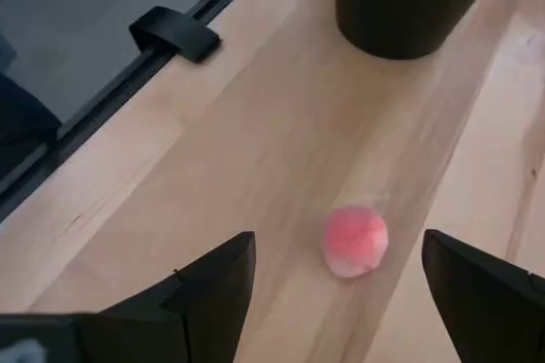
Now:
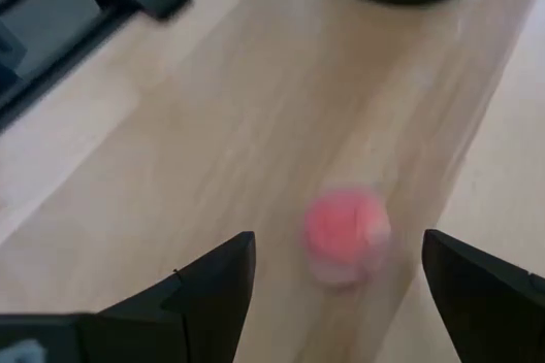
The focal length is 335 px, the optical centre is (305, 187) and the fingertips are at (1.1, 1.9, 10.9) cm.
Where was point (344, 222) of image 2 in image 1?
[353, 230]
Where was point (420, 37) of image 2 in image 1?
[407, 85]
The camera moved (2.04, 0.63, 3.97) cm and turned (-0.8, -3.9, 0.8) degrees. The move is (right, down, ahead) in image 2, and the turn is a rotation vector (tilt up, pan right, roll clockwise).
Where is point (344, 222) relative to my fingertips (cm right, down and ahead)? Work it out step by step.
In image 1: (353, 230)
Lens distortion: small
With the camera's turn undone = (353, 230) rotated by (0.8, 3.9, -0.8) degrees = (377, 225)
Parallax in x = 377 - 344 = 33 px
Pixels from centre = 377 - 305 = 72 px
Depth = (focal length * move right - pixels from centre * move ahead) / parallax = (335 * 2.04 - 72 * 3.97) / 33 = (683.4 - 285.84) / 33 = 397.56 / 33 = 12.0 cm
Right of the camera = (x - centre x) * depth / focal length = (344 - 305) * 12.0 / 335 = 1.4 cm
Down from the camera = (y - centre y) * depth / focal length = (222 - 187) * 12.0 / 335 = 1.3 cm
From the fingertips = (right, down, depth) - fingertips = (1.4, 1.3, 12.0) - (1.1, 1.9, 10.9) = (0.3, -0.6, 1.1) cm
Between the fingers? maybe
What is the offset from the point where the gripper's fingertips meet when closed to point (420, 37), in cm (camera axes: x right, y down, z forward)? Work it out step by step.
In image 1: (407, 85)
Lens distortion: small
With the camera's turn undone = (407, 85) rotated by (0.8, 3.9, -0.8) degrees = (431, 76)
Parallax in y = 76 - 37 = 39 px
Pixels from centre = 76 - 187 = -111 px
Depth = (focal length * move down - pixels from centre * move ahead) / parallax = (335 * 0.63 - (-111) * 3.97) / 39 = (211.05 - (-440.67)) / 39 = 651.72 / 39 = 16.7 cm
Right of the camera = (x - centre x) * depth / focal length = (420 - 305) * 16.7 / 335 = 5.7 cm
Down from the camera = (y - centre y) * depth / focal length = (37 - 187) * 16.7 / 335 = -7.5 cm
From the fingertips = (right, down, depth) - fingertips = (5.7, -7.5, 16.7) - (1.1, 1.9, 10.9) = (4.6, -9.4, 5.8) cm
Between the fingers? no
